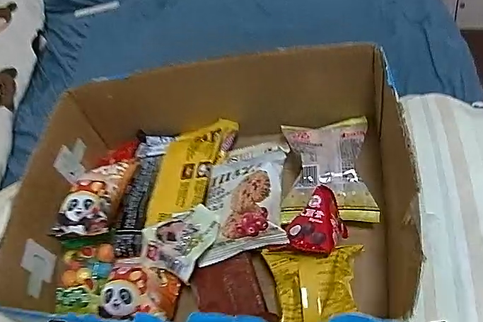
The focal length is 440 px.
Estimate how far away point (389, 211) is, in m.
0.366
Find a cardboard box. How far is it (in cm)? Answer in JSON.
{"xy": [313, 85], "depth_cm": 41.5}
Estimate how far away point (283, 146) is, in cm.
42.9
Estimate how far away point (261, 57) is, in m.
0.393
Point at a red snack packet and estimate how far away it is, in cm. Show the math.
Location: (313, 232)
Endpoints: (302, 211), (338, 239)
Span in the image = √((338 - 302)² + (239 - 211)²) = 46 px
Actual span ≈ 3.7 cm
Distance = focal length × actual span / span in the image = 440 × 3.7 / 46 = 35.4 cm
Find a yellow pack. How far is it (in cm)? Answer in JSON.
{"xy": [184, 172], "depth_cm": 42.8}
